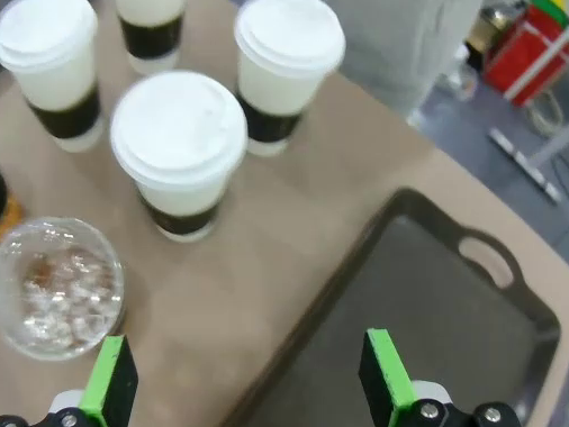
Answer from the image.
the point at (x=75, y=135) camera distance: 0.372 m
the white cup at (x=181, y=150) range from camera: 0.242 m
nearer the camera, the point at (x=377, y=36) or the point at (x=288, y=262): the point at (x=288, y=262)
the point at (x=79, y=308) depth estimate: 0.224 m
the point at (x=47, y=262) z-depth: 0.227 m
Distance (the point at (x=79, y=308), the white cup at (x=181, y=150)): 0.117 m
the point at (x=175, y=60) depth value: 0.462 m
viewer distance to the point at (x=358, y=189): 0.456 m
